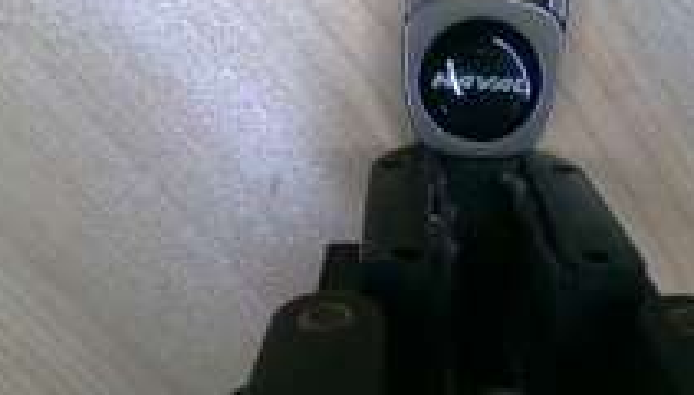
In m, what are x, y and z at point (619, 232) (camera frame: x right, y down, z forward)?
(0.029, 0.004, 0.075)

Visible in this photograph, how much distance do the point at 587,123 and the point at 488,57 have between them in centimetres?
2.8

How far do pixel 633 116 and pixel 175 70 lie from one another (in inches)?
2.58

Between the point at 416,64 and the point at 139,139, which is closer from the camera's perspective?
the point at 416,64

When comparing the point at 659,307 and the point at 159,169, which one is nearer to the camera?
the point at 659,307

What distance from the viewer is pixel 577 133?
0.327 ft

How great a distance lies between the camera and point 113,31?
10.3cm

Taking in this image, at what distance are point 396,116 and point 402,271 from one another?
0.033 meters

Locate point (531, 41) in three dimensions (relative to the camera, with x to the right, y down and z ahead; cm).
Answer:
(2.1, -1.8, 8.0)

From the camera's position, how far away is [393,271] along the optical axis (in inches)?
2.88

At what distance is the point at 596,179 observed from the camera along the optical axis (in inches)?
4.04

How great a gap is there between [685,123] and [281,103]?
58 mm

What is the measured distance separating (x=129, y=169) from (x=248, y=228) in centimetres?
1.9

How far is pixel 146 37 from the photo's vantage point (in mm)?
102

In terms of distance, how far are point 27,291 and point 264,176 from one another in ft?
0.142

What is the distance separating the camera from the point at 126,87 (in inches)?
4.13

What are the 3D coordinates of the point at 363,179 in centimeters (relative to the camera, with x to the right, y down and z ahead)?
(0.3, -0.3, 10.6)

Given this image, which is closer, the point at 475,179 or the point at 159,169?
the point at 475,179

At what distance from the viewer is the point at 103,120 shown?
0.107 m

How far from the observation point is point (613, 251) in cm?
7.2

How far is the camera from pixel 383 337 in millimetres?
69
